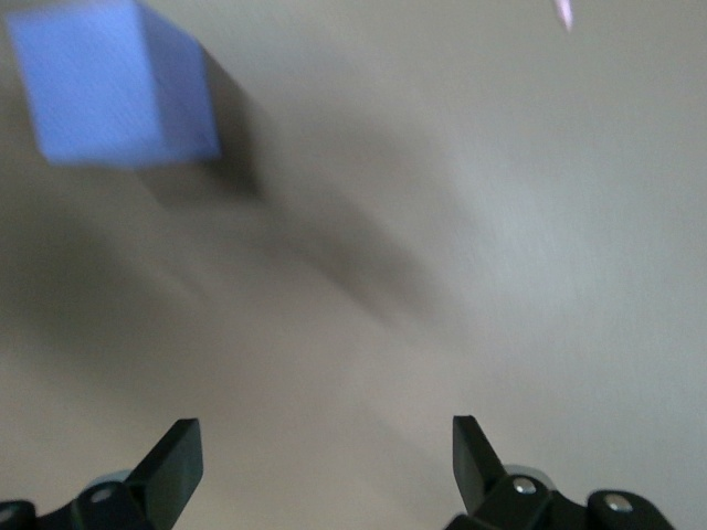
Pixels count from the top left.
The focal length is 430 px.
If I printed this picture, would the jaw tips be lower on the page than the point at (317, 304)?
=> Yes.
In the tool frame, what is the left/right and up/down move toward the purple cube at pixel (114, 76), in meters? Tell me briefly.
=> Go 0.091 metres to the left and 0.138 metres up.
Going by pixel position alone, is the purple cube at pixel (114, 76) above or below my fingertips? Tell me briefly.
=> The purple cube at pixel (114, 76) appears above the fingertips in the shot.
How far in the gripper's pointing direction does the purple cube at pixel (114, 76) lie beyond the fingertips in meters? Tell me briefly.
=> About 0.033 metres along the axis.
